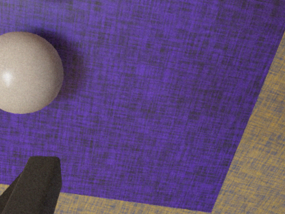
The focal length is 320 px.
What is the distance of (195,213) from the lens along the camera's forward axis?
324 millimetres

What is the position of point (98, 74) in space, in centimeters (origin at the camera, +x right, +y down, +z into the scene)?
(-3.5, -2.6, 25.2)

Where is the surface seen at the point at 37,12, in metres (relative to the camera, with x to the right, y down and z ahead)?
(-0.076, -0.069, 0.227)

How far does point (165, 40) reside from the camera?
0.242 meters

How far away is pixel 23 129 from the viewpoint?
0.271 meters

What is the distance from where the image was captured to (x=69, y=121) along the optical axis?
0.885 ft

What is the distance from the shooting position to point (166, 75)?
0.838ft

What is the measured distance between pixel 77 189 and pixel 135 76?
0.128m

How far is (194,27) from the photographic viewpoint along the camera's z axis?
23.9 centimetres

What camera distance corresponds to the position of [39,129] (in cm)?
27.1

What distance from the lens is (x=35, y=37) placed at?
0.207 meters
